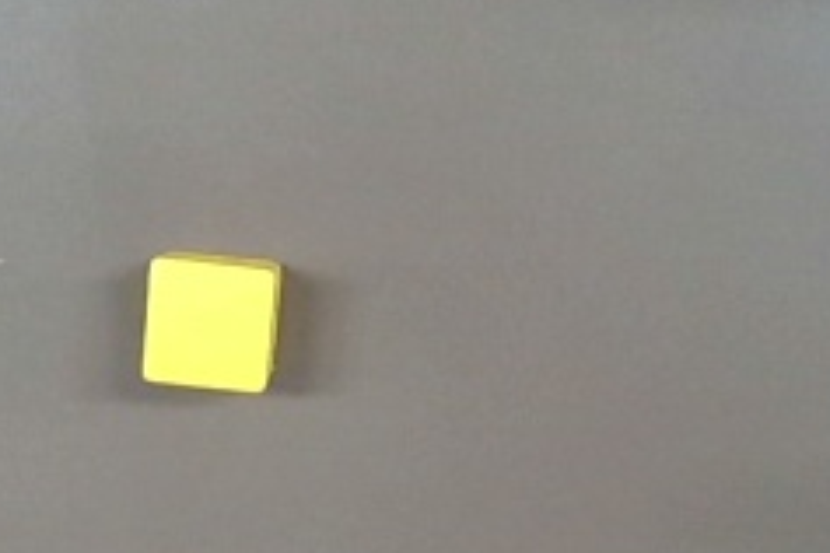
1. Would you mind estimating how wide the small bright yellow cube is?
about 49mm
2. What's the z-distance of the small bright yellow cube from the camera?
about 526mm
